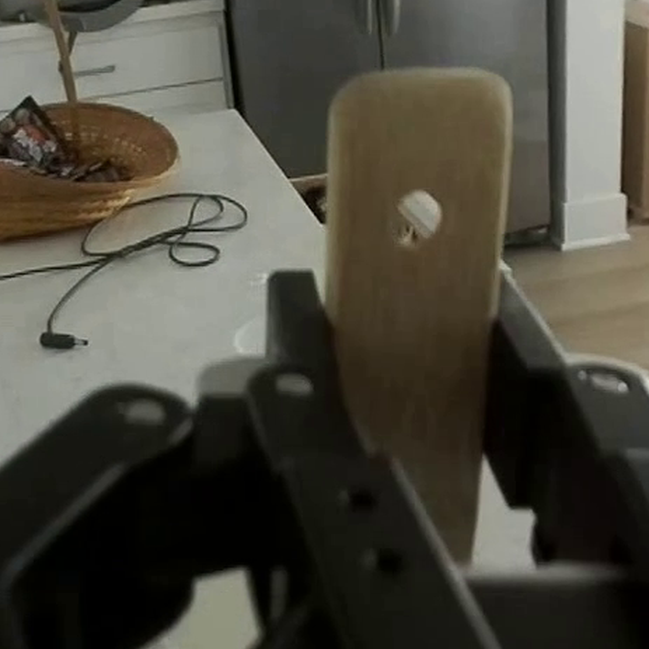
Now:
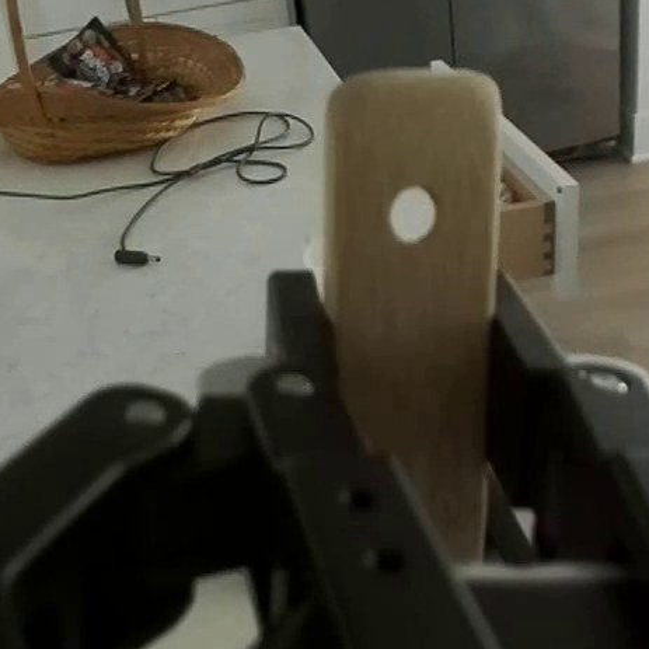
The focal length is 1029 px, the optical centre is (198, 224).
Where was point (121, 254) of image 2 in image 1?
[47, 337]
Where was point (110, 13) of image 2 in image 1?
[46, 94]
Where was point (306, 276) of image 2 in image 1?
on the gripper
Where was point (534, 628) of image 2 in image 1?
on the gripper
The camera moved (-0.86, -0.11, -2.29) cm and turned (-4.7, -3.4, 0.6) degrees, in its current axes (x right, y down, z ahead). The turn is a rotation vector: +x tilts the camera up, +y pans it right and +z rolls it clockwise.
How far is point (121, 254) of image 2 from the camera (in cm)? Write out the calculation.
In image 1: (47, 337)
Lens distortion: small
With the camera's turn undone = (47, 337) rotated by (4.7, 3.4, -0.6) degrees = (110, 253)
Disparity in x = 110 - 121 = -11 px
Pixels from centre = 110 - 198 = -88 px
Depth = (focal length * move right - pixels from centre * move ahead) / disparity = (1029 * (-0.86) - (-88) * (-2.29)) / (-11) = (-884.94 - 201.52) / (-11) = -1086.46 / (-11) = 98.8 cm
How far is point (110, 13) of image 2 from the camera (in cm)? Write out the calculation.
In image 1: (46, 94)
Lens distortion: small
With the camera's turn undone = (46, 94) rotated by (4.7, 3.4, -0.6) degrees = (104, 10)
Disparity in x = 104 - 110 = -6 px, too small to triangulate
Depth by eye ≈ 287.2 cm
